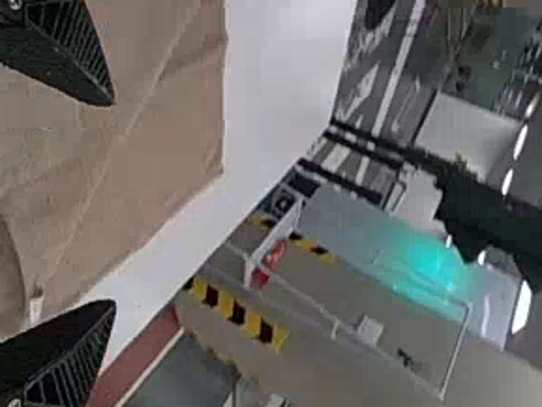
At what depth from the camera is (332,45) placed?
750 millimetres

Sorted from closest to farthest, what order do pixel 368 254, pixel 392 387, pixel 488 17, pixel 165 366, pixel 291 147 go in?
1. pixel 291 147
2. pixel 392 387
3. pixel 368 254
4. pixel 165 366
5. pixel 488 17

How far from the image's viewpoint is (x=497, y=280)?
2.56 m

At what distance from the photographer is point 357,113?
476.8 cm

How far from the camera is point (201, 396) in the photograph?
4.64m

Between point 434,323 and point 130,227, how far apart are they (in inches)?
90.46

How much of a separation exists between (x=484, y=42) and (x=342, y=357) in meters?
6.58

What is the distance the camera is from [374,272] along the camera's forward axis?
2.55 metres

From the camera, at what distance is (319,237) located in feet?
8.79

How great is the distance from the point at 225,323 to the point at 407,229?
1.36m

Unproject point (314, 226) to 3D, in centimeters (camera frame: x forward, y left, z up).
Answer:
(272.9, -28.9, -15.0)

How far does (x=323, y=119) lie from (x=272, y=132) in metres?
0.24

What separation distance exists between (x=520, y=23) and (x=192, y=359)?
674.6 centimetres

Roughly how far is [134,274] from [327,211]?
2234 mm

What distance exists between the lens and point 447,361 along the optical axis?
7.252 feet

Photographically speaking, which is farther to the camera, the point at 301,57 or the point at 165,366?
the point at 165,366

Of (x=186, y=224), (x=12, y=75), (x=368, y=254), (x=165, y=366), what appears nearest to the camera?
(x=12, y=75)

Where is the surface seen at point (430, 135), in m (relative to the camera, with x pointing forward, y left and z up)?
(7.963, -3.138, 1.330)

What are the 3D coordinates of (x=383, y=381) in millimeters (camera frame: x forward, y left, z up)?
(2107, -585, -926)

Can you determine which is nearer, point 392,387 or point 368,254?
point 392,387

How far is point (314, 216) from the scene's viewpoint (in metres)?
2.78

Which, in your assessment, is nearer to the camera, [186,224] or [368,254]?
[186,224]

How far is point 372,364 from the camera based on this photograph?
216.1 centimetres
